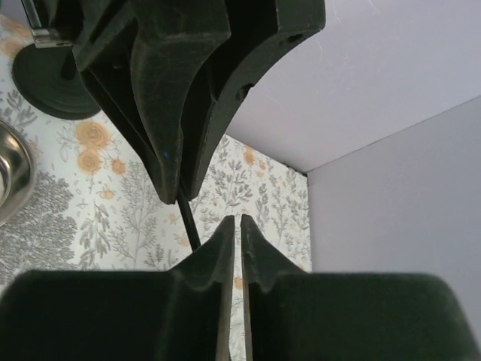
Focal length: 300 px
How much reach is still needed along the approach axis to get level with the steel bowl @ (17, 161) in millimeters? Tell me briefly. Still 143 millimeters.
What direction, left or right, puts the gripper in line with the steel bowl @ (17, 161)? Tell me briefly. Left, judging by the image.
